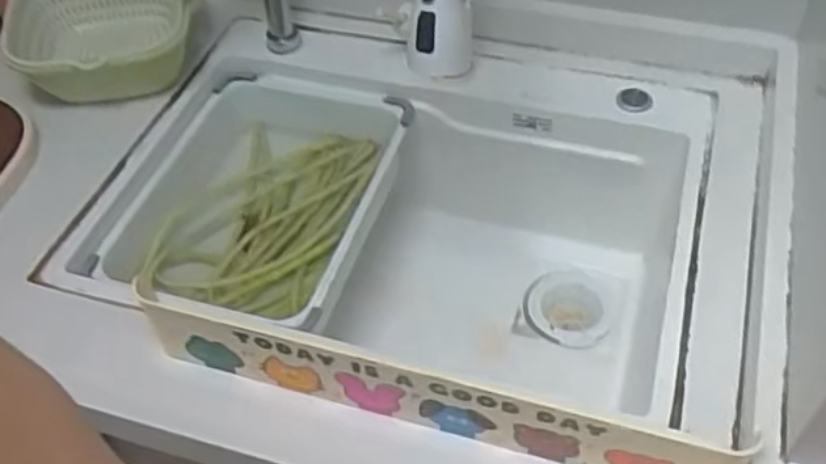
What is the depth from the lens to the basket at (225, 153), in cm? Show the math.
Opposite edges: (92, 276), (411, 107)
Real span across the line of sight ≈ 39.6 cm
Span in the image = √((411 − 92)² + (276 − 107)²) = 361 px
Focal length ≈ 820 px
Distance = focal length × real span ÷ span in the image = 820 × 39.6 ÷ 361 = 90.0 cm
